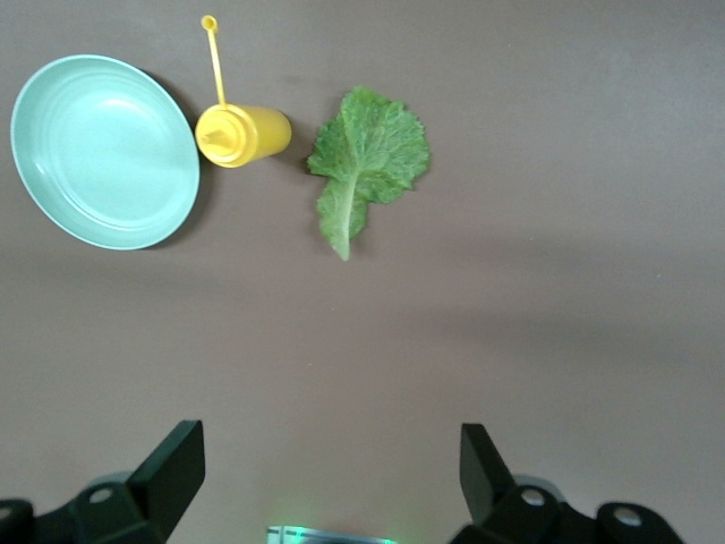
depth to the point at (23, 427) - 60.8 centimeters.
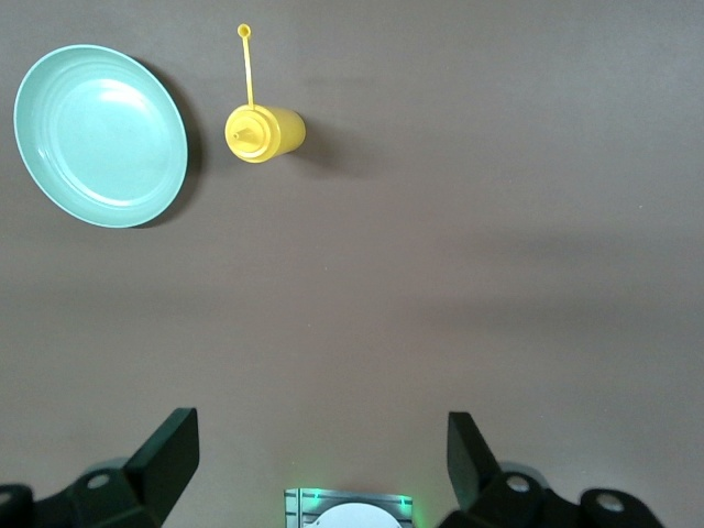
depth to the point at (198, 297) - 56.0 centimeters.
